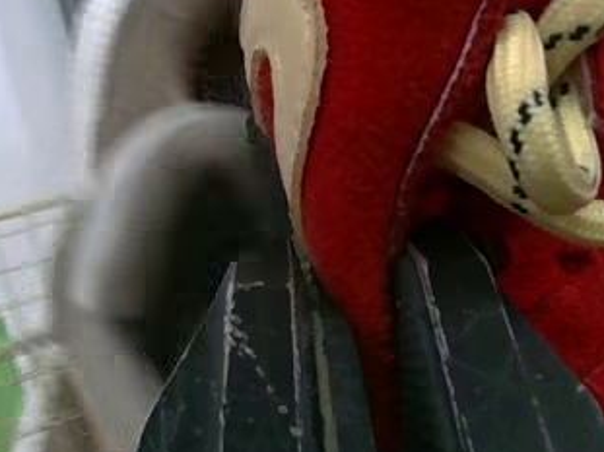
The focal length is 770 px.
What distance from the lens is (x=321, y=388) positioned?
2.57 inches

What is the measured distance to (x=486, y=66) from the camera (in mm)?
67

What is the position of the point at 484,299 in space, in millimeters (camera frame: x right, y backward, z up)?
(16, -69, -7)

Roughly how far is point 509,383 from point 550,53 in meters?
0.029

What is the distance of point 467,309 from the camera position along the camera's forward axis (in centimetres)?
6.8

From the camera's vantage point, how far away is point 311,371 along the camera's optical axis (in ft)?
0.214

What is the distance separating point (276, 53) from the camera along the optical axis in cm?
8.1

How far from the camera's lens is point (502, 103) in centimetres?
6.6

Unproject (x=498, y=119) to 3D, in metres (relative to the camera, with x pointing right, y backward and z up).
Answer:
(0.017, -0.066, 0.009)

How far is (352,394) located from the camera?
65 millimetres

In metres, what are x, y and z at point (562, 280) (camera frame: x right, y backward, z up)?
(0.030, -0.089, -0.006)

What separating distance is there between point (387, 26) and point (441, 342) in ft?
0.092

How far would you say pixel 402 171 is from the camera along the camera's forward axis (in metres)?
0.070

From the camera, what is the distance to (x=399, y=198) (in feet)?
0.235

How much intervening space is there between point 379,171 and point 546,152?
15 mm

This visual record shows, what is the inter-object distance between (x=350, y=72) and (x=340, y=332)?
24 millimetres
